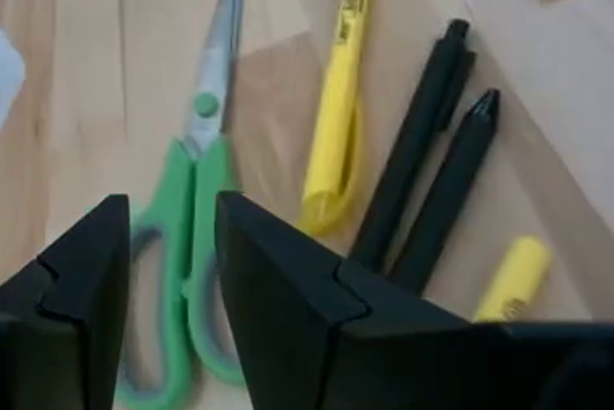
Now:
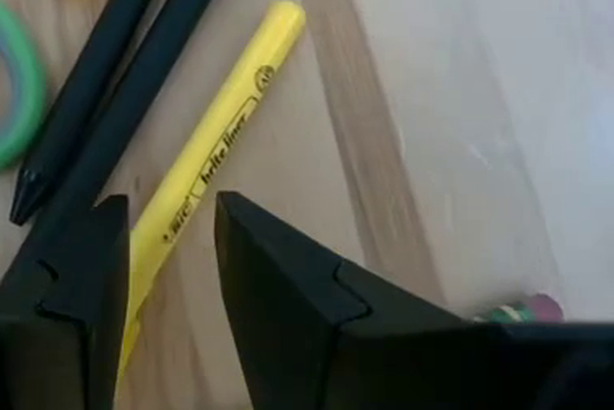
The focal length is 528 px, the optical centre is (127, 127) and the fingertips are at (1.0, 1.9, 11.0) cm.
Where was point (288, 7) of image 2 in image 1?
[528, 242]
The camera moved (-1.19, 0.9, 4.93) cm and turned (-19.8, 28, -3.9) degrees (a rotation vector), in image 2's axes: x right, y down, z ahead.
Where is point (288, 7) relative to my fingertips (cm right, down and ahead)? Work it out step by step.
In image 1: (528, 242)
Lens distortion: small
Without the rotation = (528, 242) rotated by (19.8, -28, 3.9) degrees = (207, 64)
Disparity in x = 207 - 288 = -81 px
Pixels from centre = 207 - 127 = 80 px
Depth = (focal length * move right - pixels from centre * move ahead) / disparity = (528 * (-1.19) - 80 * 4.93) / (-81) = (-628.32 - 394.4) / (-81) = -1022.72 / (-81) = 12.6 cm
Right of the camera = (x - centre x) * depth / focal length = (288 - 127) * 12.6 / 528 = 3.8 cm
Down from the camera = (y - centre y) * depth / focal length = (7 - 127) * 12.6 / 528 = -2.9 cm
Offset = (right, down, depth) - fingertips = (3.8, -2.9, 12.6) - (1.0, 1.9, 11.0) = (2.8, -4.8, 1.6) cm
Between the fingers? no
